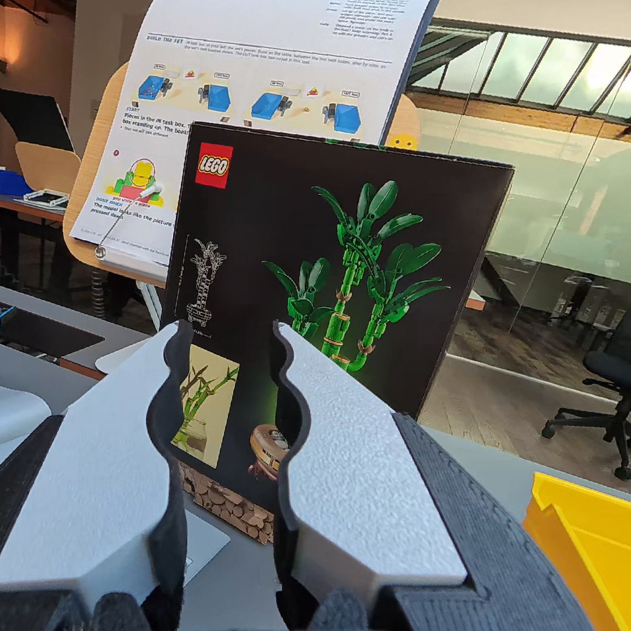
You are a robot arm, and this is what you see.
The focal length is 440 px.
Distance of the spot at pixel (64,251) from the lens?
roughly 93.5 inches
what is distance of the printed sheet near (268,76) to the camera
roughly 18.0 inches
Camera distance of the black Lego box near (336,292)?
roughly 10.4 inches
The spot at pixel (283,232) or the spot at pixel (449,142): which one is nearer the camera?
the spot at pixel (283,232)
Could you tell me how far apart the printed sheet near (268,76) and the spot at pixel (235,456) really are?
roughly 14.4 inches
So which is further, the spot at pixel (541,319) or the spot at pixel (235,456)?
the spot at pixel (541,319)
